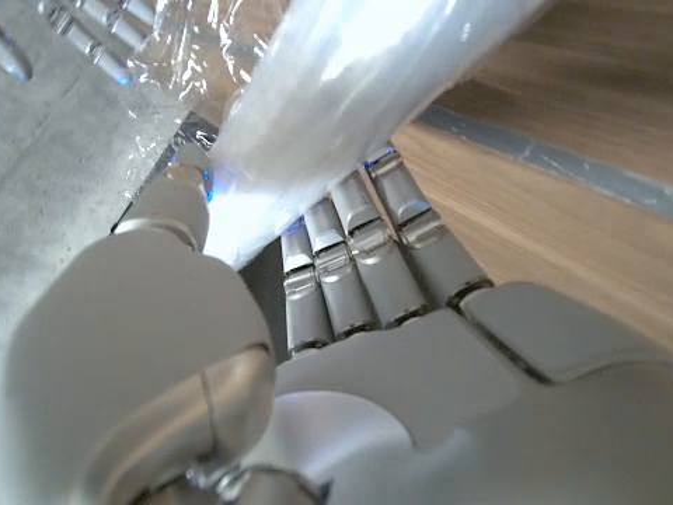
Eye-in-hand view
Q1. Find the distance between the surface at <66, 23> and the camera.
A1. 24.2 cm

Q2. What distance is the surface at <586, 260> from the camera at?
A2. 22.4 cm

Q3. camera distance: the surface at <51, 184> less than the surface at <7, 101>? Answer yes or no.
A3. no

Q4. How much distance separates the camera from the surface at <30, 105>?
A4. 59.4 cm

Q5. what is distance of the surface at <620, 295> to the camera
A5. 23.1 cm

Q6. What is the true 3D distance from the surface at <51, 184> to the surface at <7, 101>?
A6. 16.2 cm

Q7. Give me the depth of the surface at <589, 30>.
A7. 12.2 cm

Q8. dist the surface at <66, 23> to the surface at <586, 260>?
A8. 42.7 cm

